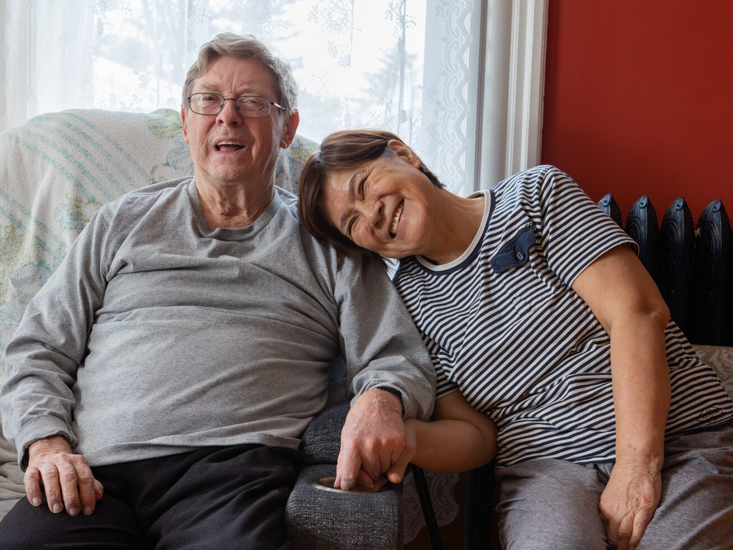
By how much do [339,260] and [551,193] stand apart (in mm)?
486

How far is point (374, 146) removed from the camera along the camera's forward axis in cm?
137

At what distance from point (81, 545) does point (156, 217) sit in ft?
2.35

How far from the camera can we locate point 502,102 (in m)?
2.03

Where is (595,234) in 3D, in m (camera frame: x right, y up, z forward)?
(0.45, 0.08, 1.22)

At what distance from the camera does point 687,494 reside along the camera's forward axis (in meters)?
1.05

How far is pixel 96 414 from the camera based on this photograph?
121 cm

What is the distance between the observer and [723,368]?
4.79ft

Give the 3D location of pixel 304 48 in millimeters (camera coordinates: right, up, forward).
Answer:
(-187, 681, 1883)

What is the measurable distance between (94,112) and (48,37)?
1.07 ft

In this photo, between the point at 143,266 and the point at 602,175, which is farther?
the point at 602,175

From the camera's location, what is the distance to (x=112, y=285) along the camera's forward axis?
4.52 ft

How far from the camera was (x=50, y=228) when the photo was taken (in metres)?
1.56

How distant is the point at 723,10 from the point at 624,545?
5.62 feet

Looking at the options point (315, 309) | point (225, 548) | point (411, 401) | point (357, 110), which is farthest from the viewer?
point (357, 110)

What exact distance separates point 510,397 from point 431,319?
0.77ft

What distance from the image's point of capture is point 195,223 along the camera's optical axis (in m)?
1.43

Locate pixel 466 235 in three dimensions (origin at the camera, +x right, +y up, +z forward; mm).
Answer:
(221, 87, 1374)

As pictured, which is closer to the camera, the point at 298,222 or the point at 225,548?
the point at 225,548

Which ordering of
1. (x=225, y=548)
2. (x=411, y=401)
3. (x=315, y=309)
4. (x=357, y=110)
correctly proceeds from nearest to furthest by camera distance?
1. (x=225, y=548)
2. (x=411, y=401)
3. (x=315, y=309)
4. (x=357, y=110)

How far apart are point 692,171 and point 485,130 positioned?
680mm

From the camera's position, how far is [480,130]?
6.78ft
